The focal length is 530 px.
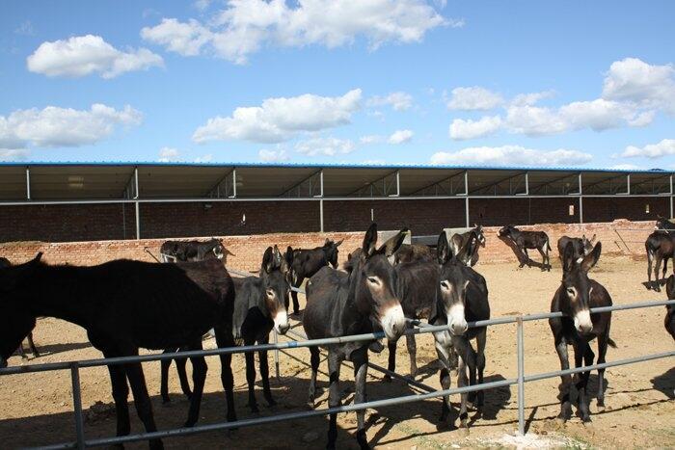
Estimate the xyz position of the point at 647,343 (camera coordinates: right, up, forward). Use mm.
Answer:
(5441, -2081, 9242)

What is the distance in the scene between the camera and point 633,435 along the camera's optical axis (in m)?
5.29

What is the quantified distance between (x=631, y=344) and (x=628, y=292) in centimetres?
631

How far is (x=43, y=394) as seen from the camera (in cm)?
709

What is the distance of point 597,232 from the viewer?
84.6ft

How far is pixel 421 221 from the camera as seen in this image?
31.7 meters

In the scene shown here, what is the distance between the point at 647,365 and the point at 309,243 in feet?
48.6

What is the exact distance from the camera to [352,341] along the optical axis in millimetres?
4570

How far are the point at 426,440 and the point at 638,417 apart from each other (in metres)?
2.49

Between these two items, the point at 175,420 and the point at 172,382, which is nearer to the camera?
the point at 175,420

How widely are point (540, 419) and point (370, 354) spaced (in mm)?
3324

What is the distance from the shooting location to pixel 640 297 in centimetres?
1388

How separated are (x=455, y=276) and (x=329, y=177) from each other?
22.2m

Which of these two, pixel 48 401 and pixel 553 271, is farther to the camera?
pixel 553 271

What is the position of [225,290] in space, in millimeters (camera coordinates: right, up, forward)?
(-1182, -690, 5539)

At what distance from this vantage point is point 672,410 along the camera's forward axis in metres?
6.00

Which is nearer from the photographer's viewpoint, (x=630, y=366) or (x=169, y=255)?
(x=630, y=366)

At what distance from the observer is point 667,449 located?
4.92m

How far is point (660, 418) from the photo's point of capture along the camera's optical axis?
18.9 ft

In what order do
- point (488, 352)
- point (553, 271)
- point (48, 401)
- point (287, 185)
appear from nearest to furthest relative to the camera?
point (48, 401) < point (488, 352) < point (553, 271) < point (287, 185)

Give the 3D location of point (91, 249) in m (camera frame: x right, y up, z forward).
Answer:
(-8.19, -0.80, 17.52)

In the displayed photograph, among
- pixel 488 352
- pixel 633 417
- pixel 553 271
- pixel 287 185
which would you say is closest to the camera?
pixel 633 417

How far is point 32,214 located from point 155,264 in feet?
74.4
